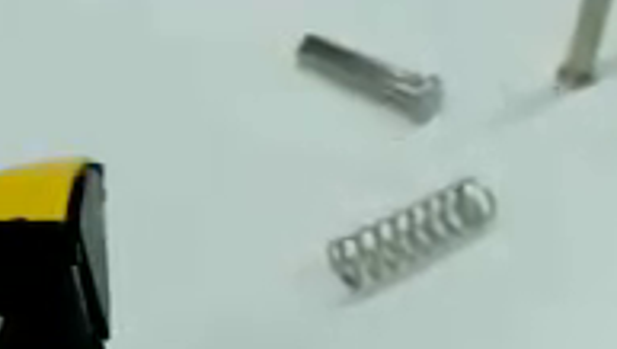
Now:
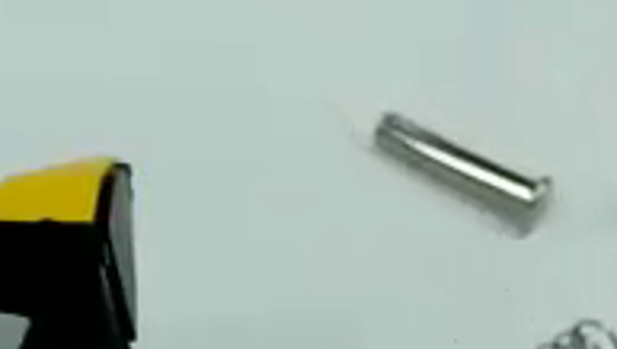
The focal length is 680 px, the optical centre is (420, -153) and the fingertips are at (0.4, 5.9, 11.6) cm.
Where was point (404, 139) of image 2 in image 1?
[320, 54]
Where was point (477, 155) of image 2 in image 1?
[379, 62]
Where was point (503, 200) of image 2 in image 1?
[398, 97]
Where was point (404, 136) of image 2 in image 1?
[319, 51]
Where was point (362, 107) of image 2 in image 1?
[287, 37]
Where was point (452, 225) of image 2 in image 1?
[359, 117]
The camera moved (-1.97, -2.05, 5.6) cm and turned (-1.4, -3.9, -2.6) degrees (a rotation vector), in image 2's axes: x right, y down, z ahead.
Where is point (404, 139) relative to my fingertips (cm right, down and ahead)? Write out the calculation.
Same point in image 1: (320, 54)
Lens distortion: too large to triangulate
Estimated depth ≈ 20.0 cm
Right of the camera ≈ -0.5 cm
Down from the camera ≈ 9.2 cm
Offset = (right, down, depth) - fingertips = (-0.5, 9.2, 20.0) - (0.4, 5.9, 11.6) = (-0.9, 3.3, 8.4) cm
Would closing now pinch that exact spot? no
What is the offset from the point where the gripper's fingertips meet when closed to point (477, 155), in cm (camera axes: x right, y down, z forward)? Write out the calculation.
Same point in image 1: (379, 62)
Lens distortion: too large to triangulate
Estimated depth ≈ 19.5 cm
Right of the camera ≈ 1.8 cm
Down from the camera ≈ 9.5 cm
Offset = (right, down, depth) - fingertips = (1.8, 9.5, 19.5) - (0.4, 5.9, 11.6) = (1.4, 3.6, 7.9) cm
Would closing now pinch that exact spot? no
